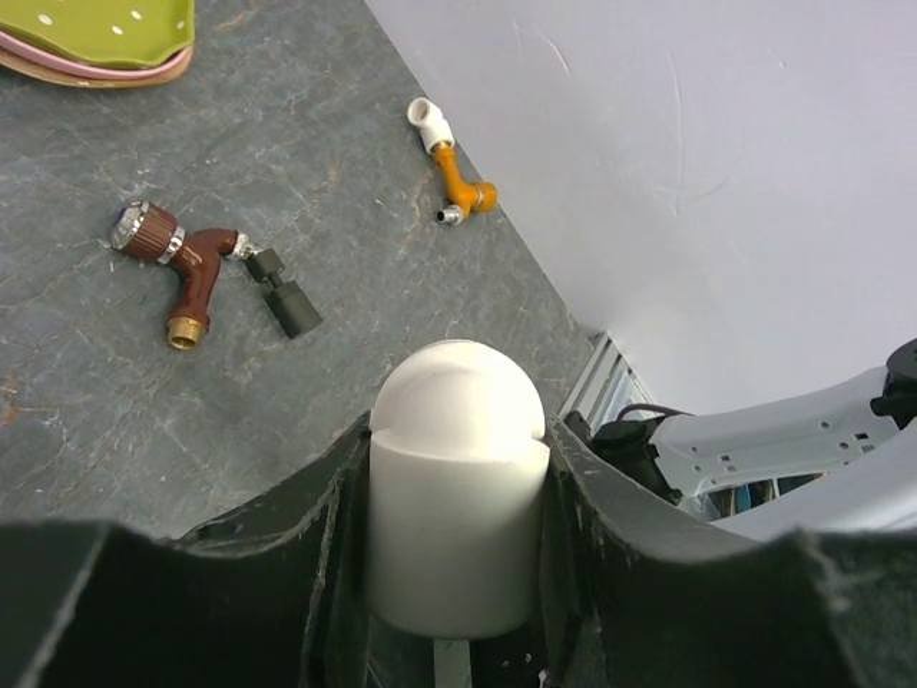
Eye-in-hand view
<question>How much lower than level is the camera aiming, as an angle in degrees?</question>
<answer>38°</answer>
